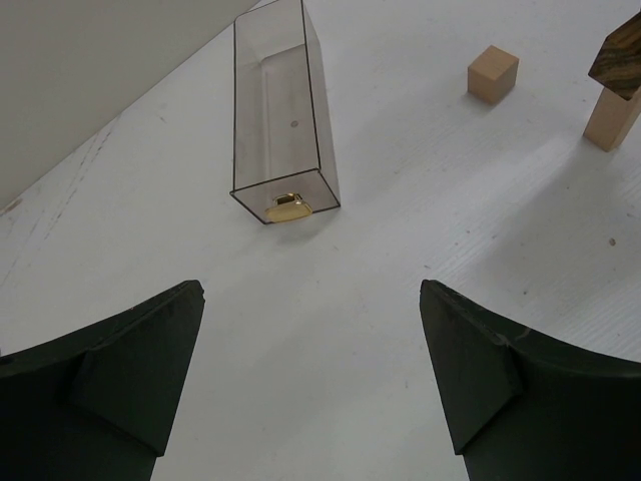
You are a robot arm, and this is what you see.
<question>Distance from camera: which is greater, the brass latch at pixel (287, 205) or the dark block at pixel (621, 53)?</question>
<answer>the brass latch</answer>
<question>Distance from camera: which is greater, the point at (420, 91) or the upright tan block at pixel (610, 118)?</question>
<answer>the point at (420, 91)</answer>
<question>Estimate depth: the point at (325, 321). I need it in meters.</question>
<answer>0.328 meters</answer>
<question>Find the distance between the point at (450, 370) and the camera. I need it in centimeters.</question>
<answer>11.3 centimeters</answer>
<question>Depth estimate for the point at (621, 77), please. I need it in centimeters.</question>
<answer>22.8 centimeters</answer>
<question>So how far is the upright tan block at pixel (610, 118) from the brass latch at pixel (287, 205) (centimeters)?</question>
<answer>24.9 centimeters</answer>
